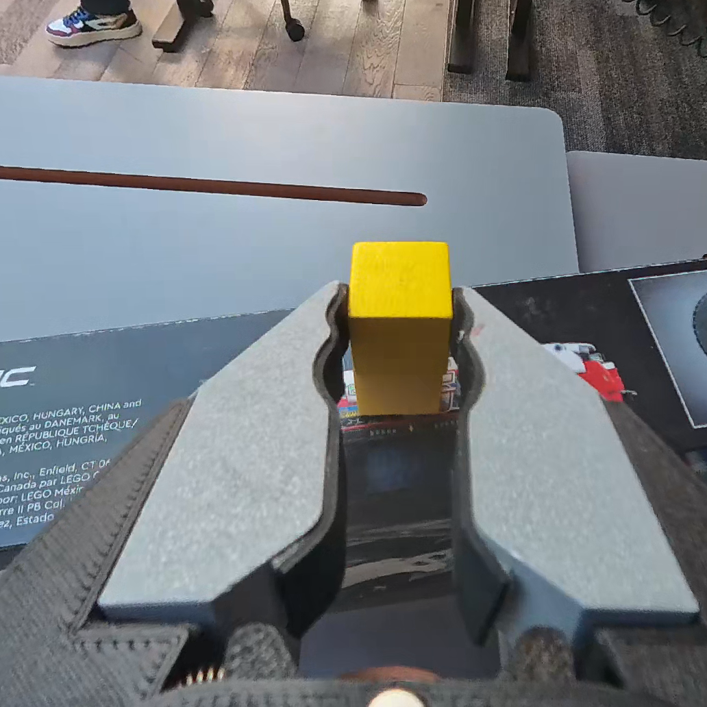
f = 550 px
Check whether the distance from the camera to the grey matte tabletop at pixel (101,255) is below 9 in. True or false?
false
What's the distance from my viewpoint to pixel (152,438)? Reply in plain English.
Estimated at 3.5 in.
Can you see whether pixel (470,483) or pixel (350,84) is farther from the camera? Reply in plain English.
I'd go with pixel (350,84).
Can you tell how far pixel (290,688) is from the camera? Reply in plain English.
About 2.1 in from the camera.
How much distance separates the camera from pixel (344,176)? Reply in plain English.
23.8 in or so.
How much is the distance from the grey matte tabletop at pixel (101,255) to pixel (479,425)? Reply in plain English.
My estimate is 21.8 in.
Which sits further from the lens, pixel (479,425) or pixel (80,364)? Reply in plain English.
Pixel (80,364) sits farther back.
